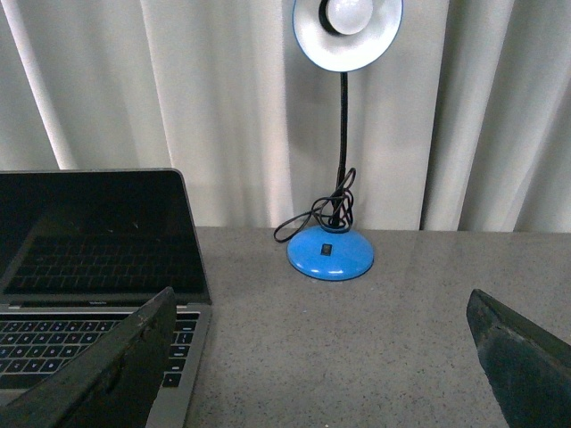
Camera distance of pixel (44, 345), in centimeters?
42.0 centimeters
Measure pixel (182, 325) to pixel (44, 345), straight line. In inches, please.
6.4 inches
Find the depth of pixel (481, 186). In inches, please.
24.4 inches
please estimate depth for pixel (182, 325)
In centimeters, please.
44.5 centimeters
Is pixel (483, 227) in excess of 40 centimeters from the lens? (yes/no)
Yes
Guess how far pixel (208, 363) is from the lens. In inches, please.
15.9 inches
